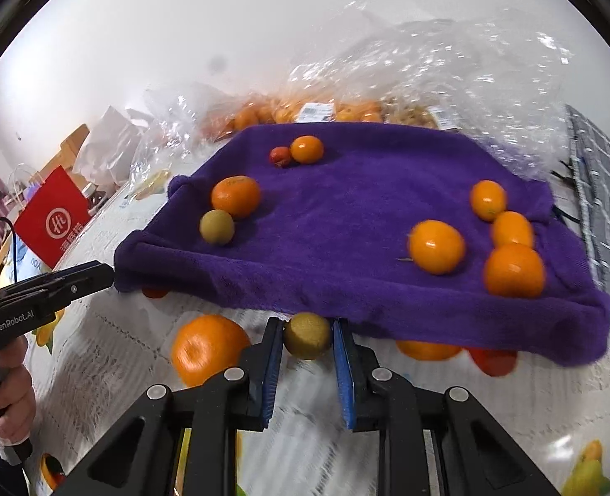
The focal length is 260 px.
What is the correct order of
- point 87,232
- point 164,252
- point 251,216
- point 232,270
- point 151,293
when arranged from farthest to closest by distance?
point 87,232 > point 251,216 > point 151,293 > point 164,252 > point 232,270

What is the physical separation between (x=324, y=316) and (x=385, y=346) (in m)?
0.038

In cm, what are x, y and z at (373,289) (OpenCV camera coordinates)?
(3.1, 1.9, 11.1)

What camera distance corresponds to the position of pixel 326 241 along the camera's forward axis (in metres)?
0.182

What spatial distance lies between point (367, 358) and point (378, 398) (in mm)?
21

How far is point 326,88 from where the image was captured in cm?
33.2

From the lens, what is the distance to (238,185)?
200mm

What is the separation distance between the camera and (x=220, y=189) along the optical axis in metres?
0.200

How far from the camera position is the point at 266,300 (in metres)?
0.142

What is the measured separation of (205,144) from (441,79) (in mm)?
339

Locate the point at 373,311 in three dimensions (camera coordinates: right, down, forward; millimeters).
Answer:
(33, 30, 118)

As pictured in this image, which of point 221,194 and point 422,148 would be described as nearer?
point 221,194

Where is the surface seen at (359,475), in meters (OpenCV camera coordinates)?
(0.026, 0.106, 0.082)

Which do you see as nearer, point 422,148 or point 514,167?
point 514,167

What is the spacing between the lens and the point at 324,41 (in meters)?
0.311

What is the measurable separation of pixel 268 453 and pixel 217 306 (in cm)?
10.0

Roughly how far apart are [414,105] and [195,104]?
11.72 inches

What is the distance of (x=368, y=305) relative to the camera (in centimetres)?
11.6

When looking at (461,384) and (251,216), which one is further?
(251,216)

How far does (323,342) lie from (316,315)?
15 mm

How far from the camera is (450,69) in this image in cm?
22.4

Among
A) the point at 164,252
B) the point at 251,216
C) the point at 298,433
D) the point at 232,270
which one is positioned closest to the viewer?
the point at 298,433

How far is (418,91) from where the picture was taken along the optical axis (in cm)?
26.4
